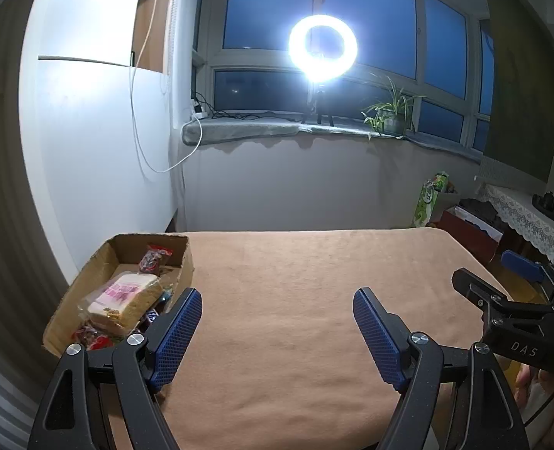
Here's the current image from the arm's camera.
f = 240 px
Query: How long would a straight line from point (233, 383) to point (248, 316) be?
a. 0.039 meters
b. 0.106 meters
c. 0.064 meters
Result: b
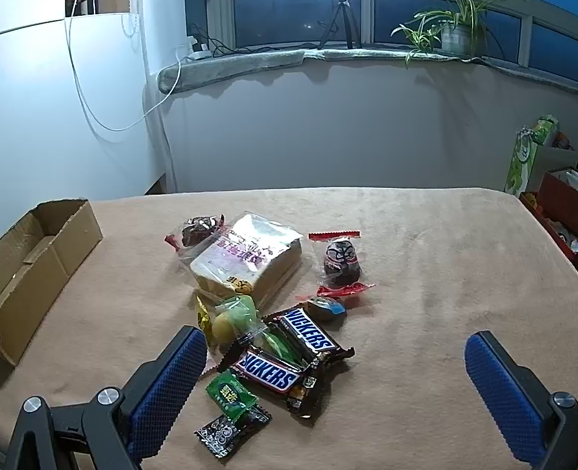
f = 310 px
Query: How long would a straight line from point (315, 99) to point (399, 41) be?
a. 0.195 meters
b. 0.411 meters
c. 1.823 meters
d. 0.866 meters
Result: d
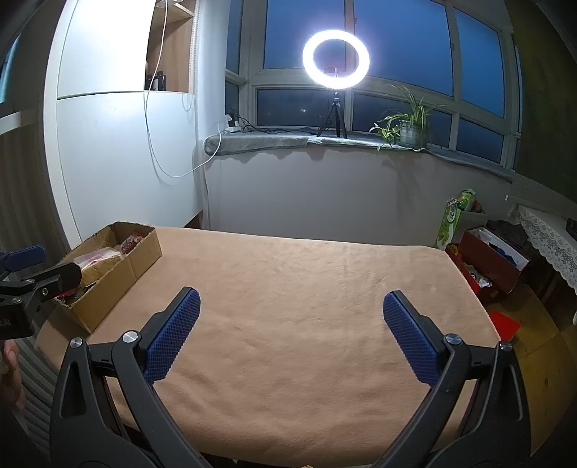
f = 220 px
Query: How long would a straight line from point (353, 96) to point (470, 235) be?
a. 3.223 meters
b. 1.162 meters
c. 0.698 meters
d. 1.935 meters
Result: b
